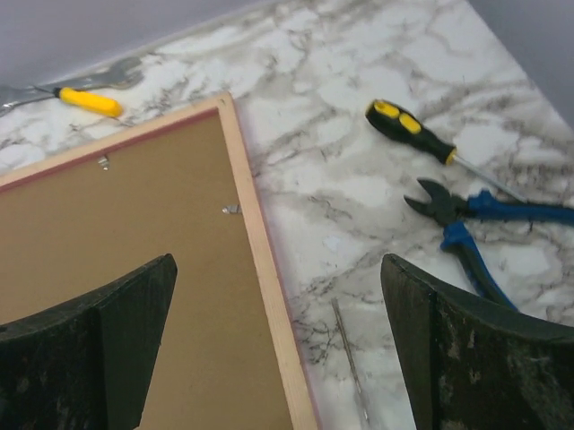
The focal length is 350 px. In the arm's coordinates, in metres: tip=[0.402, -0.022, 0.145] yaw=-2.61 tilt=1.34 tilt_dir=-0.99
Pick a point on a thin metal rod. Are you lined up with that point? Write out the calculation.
Thin metal rod: pixel (349, 356)
Spot straight below the gripper: (318, 320)
Offset right in the image ≈ 0.021 m
Offset up in the image ≈ -0.026 m
Image right, in the arm's axes = (cos(yaw), sin(yaw)) = (cos(-2.61), sin(-2.61)) = (-0.862, -0.507)
Image up, in the arm's axes = (-sin(yaw), cos(yaw)) = (0.507, -0.862)
Move = offset right · image right + offset up · image up = 0.021 · (-0.862, -0.507) + (-0.026) · (0.507, -0.862) = (-0.031, 0.012) m
Target = tip + move = (0.402, -0.022) + (-0.031, 0.012) = (0.371, -0.010) m
Distance to move = √((-0.031)² + 0.012²) = 0.033 m
Lined up (within 0.02 m)? 0.033 ≥ 0.02, so no
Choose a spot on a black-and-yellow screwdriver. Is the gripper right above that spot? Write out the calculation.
Black-and-yellow screwdriver: pixel (408, 130)
Spot straight below the gripper: (318, 320)
Offset right in the image ≈ 0.085 m
Offset up in the image ≈ 0.145 m
Image right, in the arm's axes = (cos(yaw), sin(yaw)) = (cos(-2.61), sin(-2.61)) = (-0.862, -0.507)
Image up, in the arm's axes = (-sin(yaw), cos(yaw)) = (0.507, -0.862)
Move = offset right · image right + offset up · image up = 0.085 · (-0.862, -0.507) + 0.145 · (0.507, -0.862) = (0.000, -0.168) m
Target = tip + move = (0.402, -0.022) + (0.000, -0.168) = (0.402, -0.190) m
Distance to move = √(0.000² + (-0.168)²) = 0.168 m
Lined up (within 0.02 m)? 0.168 ≥ 0.02, so no
